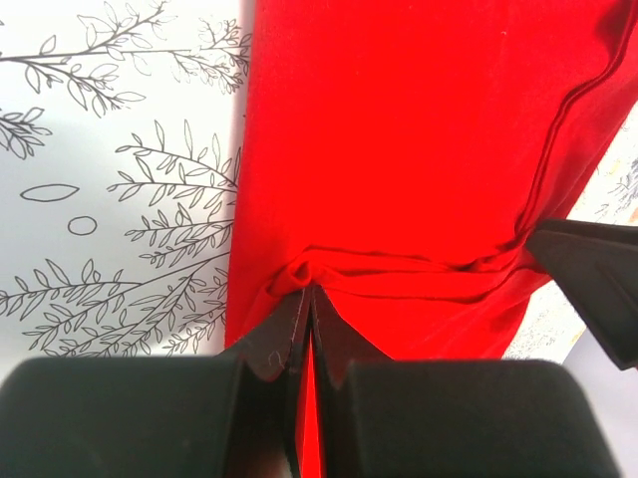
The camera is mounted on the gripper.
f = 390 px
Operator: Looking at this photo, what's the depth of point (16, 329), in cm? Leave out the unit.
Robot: 10.2
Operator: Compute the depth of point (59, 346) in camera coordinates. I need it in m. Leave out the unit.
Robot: 0.112
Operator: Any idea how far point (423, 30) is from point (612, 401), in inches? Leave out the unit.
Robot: 29.1
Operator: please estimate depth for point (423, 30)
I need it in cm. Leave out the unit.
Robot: 12.5
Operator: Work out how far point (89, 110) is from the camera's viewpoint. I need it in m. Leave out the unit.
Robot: 0.087
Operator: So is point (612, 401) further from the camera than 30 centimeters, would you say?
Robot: yes
